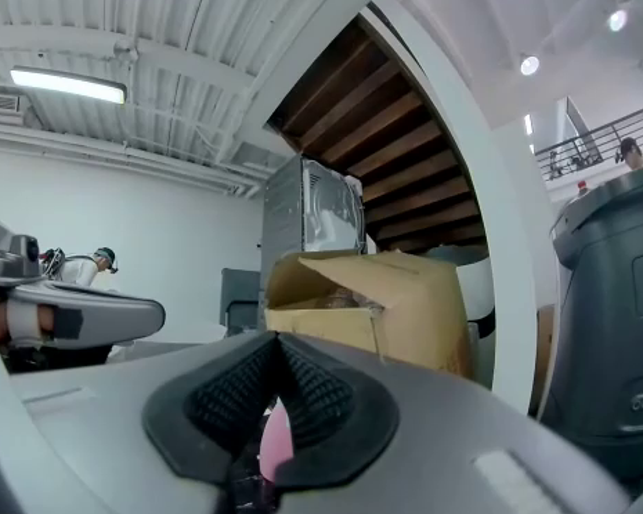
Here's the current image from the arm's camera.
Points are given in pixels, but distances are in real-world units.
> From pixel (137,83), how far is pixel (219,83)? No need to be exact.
0.9 m
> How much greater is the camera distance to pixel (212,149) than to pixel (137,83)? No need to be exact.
1.1 m
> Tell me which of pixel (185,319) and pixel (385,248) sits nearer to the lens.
pixel (185,319)
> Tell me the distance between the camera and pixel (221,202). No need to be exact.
2.7 m
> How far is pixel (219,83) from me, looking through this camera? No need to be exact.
1.2 m
